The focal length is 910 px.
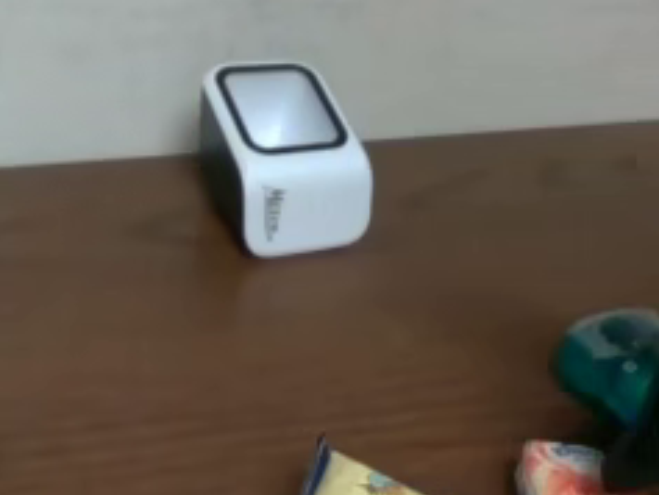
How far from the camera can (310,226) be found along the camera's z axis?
0.576 m

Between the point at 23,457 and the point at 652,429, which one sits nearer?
the point at 652,429

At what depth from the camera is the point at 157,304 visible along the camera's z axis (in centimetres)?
52.1

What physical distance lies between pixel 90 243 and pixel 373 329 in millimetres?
185

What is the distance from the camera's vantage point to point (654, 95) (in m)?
0.863

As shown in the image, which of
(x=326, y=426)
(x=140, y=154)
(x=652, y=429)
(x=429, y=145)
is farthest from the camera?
(x=429, y=145)

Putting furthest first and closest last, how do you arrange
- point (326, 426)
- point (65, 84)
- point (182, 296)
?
point (65, 84)
point (182, 296)
point (326, 426)

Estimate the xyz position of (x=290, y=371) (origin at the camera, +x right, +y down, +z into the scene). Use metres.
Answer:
(-0.020, 0.065, 0.486)

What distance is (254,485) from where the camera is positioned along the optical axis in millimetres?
415

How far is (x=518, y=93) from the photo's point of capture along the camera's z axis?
0.791 m

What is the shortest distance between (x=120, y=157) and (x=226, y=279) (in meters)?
0.175

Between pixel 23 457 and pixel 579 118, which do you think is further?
pixel 579 118

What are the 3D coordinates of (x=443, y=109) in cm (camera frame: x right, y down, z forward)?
(9.8, -11.9, 76.7)

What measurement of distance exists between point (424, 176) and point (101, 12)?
10.57 inches

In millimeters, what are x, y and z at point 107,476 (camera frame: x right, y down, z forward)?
(-97, 100, 410)

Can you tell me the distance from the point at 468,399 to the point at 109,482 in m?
0.186

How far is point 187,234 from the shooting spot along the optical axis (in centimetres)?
59.1

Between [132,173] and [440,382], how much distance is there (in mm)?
288

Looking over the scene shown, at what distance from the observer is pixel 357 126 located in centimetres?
74.1

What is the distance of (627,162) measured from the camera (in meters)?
0.775

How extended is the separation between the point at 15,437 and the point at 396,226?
11.81 inches

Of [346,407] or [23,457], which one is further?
[346,407]

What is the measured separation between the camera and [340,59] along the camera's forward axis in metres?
0.704
